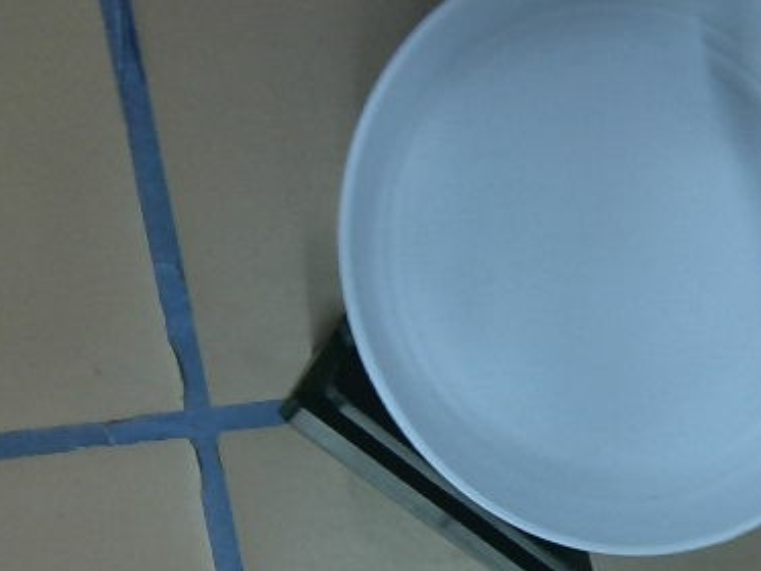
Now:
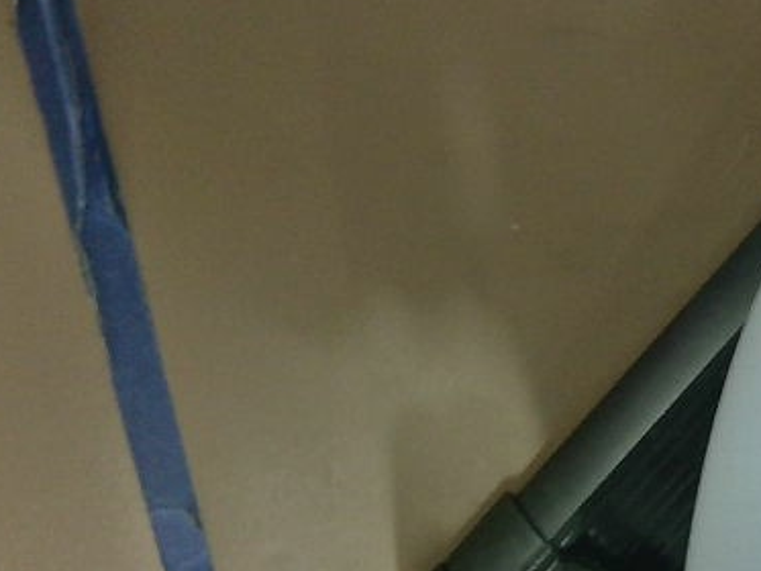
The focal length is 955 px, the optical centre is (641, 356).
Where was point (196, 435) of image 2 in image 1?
[181, 214]
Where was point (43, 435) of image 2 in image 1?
[94, 204]
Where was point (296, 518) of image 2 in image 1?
[243, 281]
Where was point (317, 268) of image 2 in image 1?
[252, 110]
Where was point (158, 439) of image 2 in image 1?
[159, 214]
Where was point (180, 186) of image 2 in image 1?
[173, 55]
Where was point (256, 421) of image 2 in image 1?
[217, 209]
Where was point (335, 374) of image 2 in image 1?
[265, 182]
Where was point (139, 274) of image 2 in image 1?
[150, 107]
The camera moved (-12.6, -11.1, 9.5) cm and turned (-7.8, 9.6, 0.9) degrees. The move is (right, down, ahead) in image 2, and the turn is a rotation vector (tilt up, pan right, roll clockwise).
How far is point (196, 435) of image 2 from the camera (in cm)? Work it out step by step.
Match in image 1: (181, 214)
Lens distortion: small
Corrected for the turn = (181, 214) rotated by (7.8, -9.6, -0.9) degrees = (-59, 64)
Shift in y = 64 - 435 = -371 px
Pixels from centre = 64 - 356 = -292 px
Depth = (focal length * move down - pixels from centre * move ahead) / shift = (955 * (-11.1) - (-292) * 9.5) / (-371) = (-10600.5 - (-2774)) / (-371) = -7826.5 / (-371) = 21.1 cm
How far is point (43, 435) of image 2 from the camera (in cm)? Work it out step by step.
Match in image 1: (94, 204)
Lens distortion: small
Corrected for the turn = (94, 204) rotated by (7.8, -9.6, -0.9) degrees = (-172, 50)
Shift in y = 50 - 435 = -385 px
Pixels from centre = 50 - 356 = -306 px
Depth = (focal length * move down - pixels from centre * move ahead) / shift = (955 * (-11.1) - (-306) * 9.5) / (-385) = (-10600.5 - (-2907)) / (-385) = -7693.5 / (-385) = 20.0 cm
